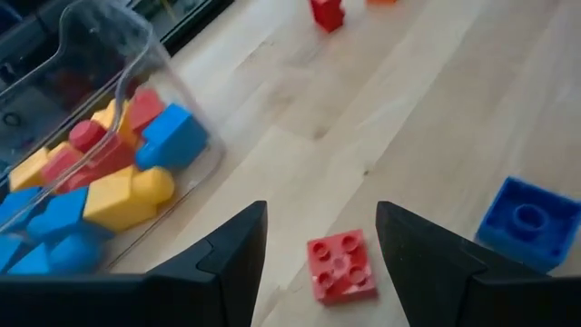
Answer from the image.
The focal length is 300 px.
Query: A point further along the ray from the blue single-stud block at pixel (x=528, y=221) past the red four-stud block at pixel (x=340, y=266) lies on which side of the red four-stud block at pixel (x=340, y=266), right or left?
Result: left
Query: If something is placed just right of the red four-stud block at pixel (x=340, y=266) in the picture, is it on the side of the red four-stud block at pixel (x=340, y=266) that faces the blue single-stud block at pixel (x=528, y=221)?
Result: yes
